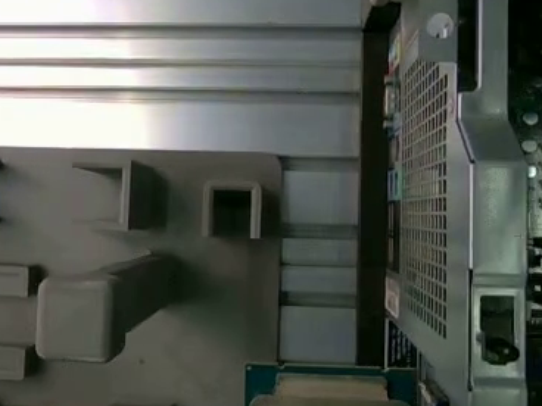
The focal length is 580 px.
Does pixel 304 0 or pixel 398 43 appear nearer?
pixel 398 43

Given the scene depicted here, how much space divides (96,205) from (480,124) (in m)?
0.231

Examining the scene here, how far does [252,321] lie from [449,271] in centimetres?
16.5

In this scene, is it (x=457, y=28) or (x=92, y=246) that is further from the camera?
(x=92, y=246)

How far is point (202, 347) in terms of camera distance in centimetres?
33.9

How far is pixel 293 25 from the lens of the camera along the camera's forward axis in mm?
344

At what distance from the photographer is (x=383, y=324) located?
32.3 centimetres

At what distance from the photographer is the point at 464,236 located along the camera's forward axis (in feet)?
0.589

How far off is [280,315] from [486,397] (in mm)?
179

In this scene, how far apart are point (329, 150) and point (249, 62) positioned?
0.071 m

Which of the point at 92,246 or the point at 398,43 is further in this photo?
the point at 92,246

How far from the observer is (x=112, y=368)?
34.0cm

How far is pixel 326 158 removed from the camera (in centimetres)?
34.3

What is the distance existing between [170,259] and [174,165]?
55mm

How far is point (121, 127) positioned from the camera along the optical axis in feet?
1.137

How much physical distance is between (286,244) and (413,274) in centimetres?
10.3

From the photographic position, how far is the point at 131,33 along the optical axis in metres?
0.348

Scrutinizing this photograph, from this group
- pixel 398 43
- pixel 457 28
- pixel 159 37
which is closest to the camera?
pixel 457 28

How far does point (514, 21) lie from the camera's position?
12.58 inches

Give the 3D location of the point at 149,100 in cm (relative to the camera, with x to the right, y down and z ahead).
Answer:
(-7.3, -6.2, 34.6)

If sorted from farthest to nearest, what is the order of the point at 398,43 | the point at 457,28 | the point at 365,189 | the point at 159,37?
1. the point at 159,37
2. the point at 365,189
3. the point at 398,43
4. the point at 457,28

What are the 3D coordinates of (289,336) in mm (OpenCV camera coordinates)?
(10, 77, 342)

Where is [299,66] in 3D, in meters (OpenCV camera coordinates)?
(0.017, -0.081, 0.343)
